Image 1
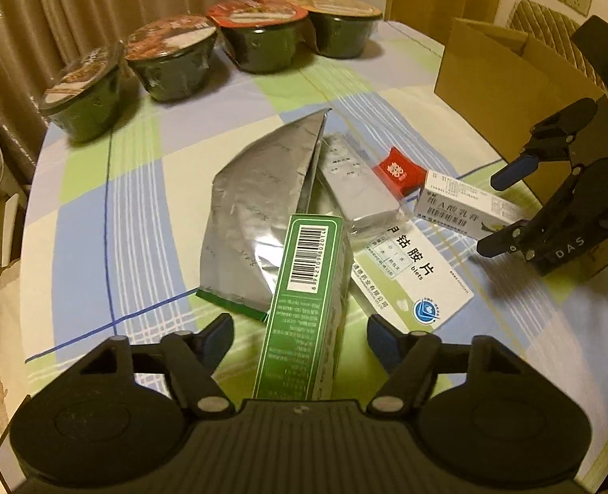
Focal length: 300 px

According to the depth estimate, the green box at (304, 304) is 14.6 cm from the camera.
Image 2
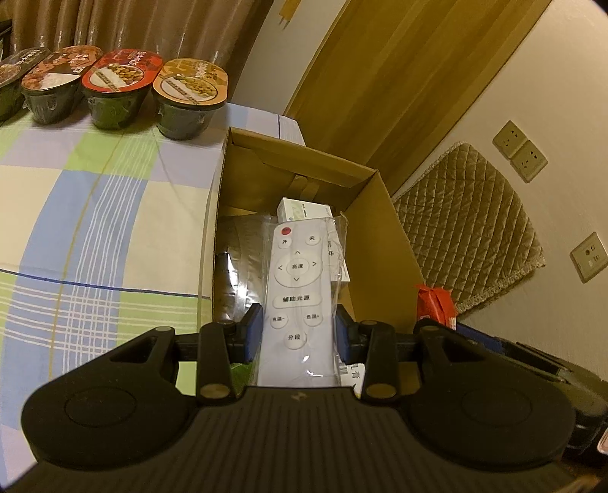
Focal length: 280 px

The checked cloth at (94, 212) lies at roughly 29.5 cm from the camera.
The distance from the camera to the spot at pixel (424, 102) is 65.7 cm.
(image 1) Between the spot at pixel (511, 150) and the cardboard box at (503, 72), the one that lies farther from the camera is the spot at pixel (511, 150).
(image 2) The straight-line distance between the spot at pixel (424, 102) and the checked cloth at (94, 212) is 78.6 cm.
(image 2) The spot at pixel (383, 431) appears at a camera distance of 4.7 cm.
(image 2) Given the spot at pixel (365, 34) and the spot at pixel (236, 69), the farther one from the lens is the spot at pixel (236, 69).
